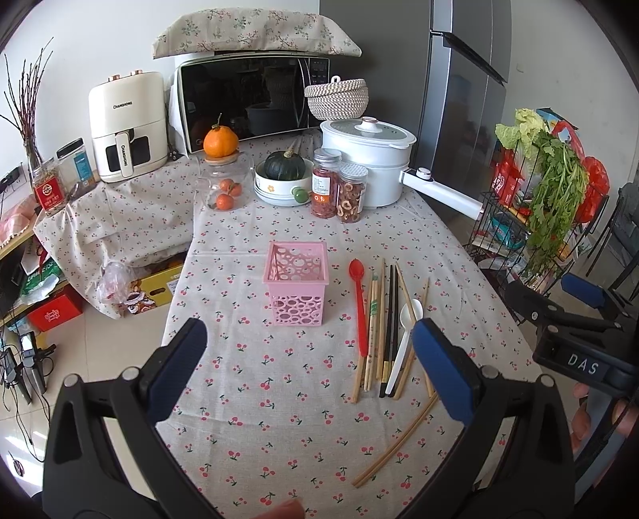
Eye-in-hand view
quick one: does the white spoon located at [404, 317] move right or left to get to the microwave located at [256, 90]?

left

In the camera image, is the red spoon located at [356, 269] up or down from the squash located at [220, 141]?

down

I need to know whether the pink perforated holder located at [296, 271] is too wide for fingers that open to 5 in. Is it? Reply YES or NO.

NO

